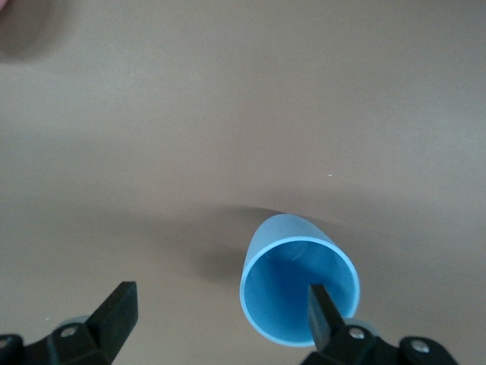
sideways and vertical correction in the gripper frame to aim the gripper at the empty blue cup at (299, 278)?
Right: 6.3 centimetres, down: 4.1 centimetres.
